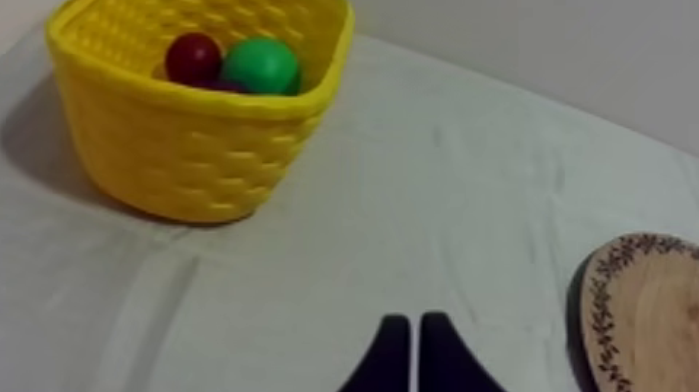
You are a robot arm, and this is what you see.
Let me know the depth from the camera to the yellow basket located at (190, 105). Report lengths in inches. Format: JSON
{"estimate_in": 11.2}
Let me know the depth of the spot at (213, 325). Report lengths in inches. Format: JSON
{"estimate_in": 12.5}
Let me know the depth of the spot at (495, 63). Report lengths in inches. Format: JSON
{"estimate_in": 25.6}
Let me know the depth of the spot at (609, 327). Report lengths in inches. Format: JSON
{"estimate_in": 14.5}
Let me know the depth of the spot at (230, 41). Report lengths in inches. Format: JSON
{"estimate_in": 18.4}
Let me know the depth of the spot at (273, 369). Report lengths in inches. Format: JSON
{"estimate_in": 11.9}
